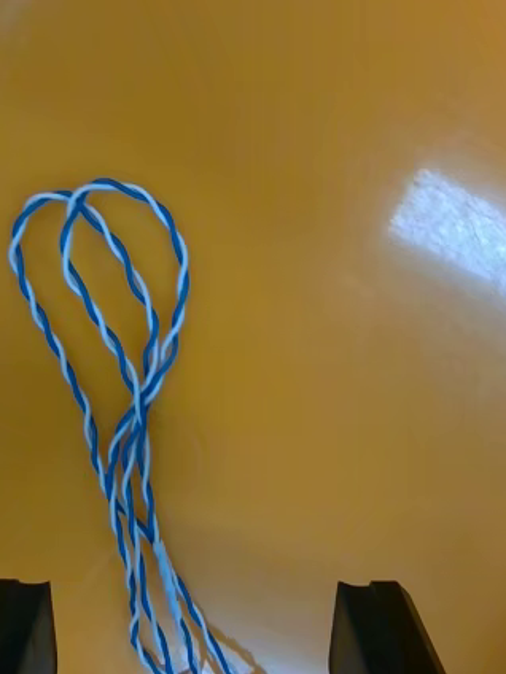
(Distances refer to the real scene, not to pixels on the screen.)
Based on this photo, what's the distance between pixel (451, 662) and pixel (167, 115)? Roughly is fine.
Looks like 16 centimeters.
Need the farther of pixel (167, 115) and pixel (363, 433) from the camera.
Pixel (363, 433), by depth.
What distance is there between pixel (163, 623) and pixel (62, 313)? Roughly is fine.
I get 8 centimeters.
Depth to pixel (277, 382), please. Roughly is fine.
15 centimeters or so.
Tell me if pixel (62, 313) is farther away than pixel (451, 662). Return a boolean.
False
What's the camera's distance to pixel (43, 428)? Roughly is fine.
Roughly 14 centimeters from the viewpoint.
